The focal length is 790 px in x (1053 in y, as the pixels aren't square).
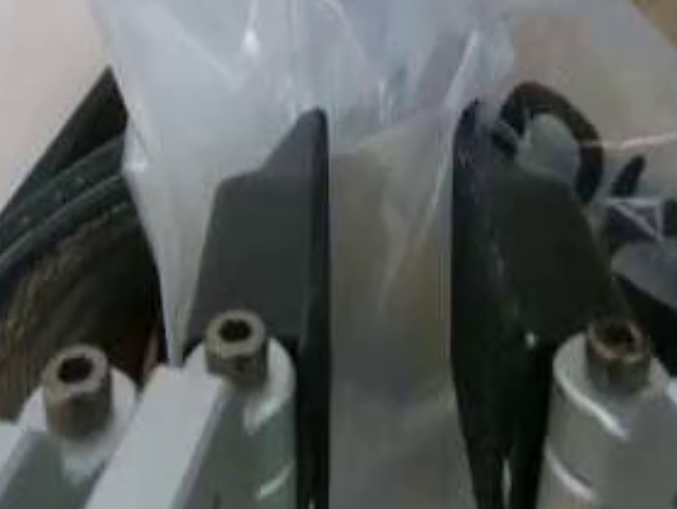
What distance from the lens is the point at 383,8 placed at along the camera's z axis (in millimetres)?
143

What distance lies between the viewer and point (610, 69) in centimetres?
15.3

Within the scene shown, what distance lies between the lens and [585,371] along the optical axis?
0.292ft

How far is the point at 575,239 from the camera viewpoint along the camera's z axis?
0.107 metres

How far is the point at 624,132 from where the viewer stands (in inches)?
5.83

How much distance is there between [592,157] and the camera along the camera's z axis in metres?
0.147

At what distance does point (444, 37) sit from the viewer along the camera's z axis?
0.140 m
